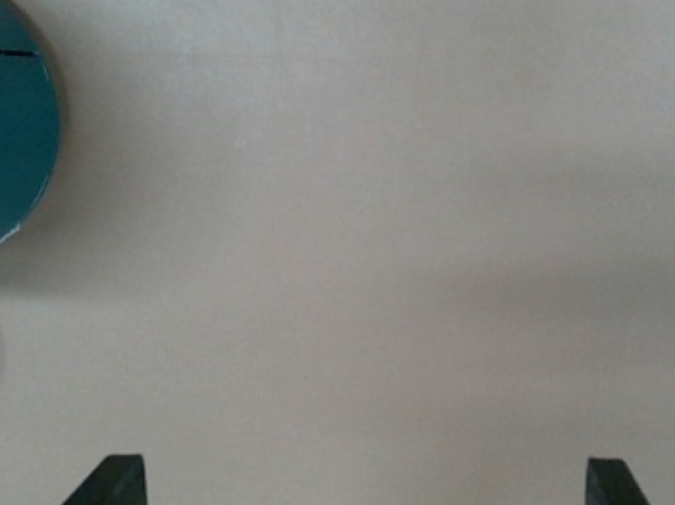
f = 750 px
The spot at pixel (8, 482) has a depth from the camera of 68.5 cm.
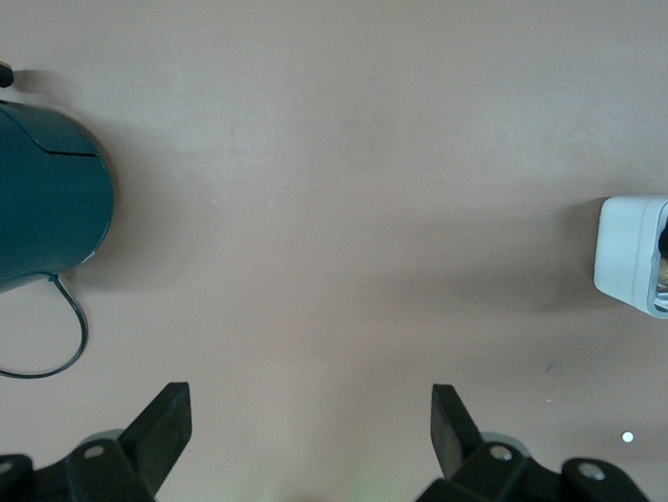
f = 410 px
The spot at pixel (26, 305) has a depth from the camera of 61.1 cm.
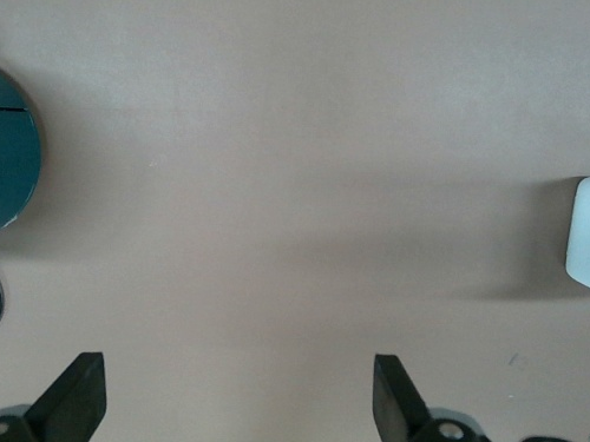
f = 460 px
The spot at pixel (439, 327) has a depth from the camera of 65.3 cm.
